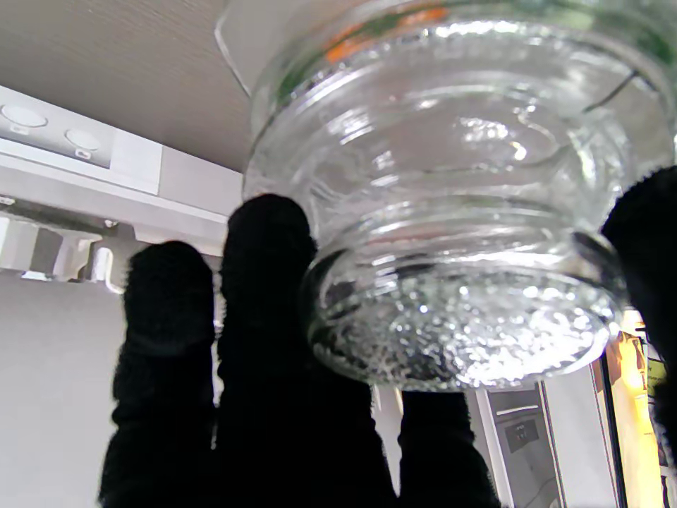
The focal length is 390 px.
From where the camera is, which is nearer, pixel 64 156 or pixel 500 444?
pixel 64 156

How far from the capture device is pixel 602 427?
0.92m

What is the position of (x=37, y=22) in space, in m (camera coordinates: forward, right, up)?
(0.225, -0.186, 0.143)

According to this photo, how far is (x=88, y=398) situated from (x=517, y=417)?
2.185 feet

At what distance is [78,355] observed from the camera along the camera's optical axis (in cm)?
27.5

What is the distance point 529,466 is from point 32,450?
70.7cm

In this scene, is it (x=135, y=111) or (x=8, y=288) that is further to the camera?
(x=135, y=111)

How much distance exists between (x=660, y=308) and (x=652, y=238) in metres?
0.01

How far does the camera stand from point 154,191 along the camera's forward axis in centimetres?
34.9

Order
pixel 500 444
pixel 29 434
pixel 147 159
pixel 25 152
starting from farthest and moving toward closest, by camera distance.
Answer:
pixel 500 444
pixel 147 159
pixel 25 152
pixel 29 434

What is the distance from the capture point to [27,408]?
24.6 centimetres

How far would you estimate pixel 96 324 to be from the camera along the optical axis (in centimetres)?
28.9

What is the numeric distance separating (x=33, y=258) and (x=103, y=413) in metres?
0.12

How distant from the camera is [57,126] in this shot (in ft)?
0.99

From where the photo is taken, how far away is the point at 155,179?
0.35 m

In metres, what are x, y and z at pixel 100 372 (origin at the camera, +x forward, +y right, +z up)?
(0.282, -0.180, -0.090)

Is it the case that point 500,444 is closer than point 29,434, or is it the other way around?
point 29,434

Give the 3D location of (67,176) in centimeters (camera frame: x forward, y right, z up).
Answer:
(29.5, -21.7, 6.2)

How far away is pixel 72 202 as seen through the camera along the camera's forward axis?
290mm

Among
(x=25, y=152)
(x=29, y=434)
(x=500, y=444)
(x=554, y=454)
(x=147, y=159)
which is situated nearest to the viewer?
(x=29, y=434)

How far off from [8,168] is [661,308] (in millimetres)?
363

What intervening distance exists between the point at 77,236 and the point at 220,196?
145mm

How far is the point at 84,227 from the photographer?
0.29m
